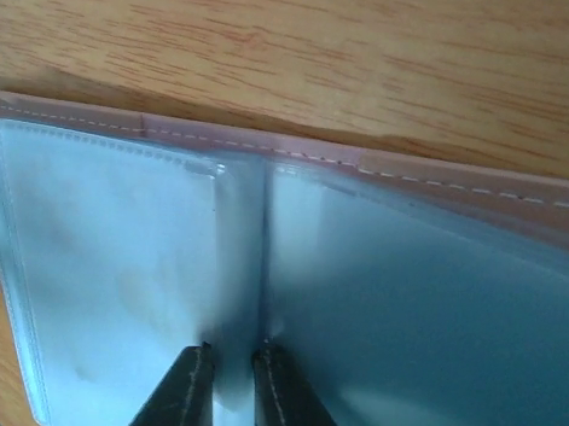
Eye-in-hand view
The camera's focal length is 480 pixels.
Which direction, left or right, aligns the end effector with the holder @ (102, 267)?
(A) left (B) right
(A)
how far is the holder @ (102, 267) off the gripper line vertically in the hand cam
Up: 1.5 cm
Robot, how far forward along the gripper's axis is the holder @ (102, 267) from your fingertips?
1.4 cm
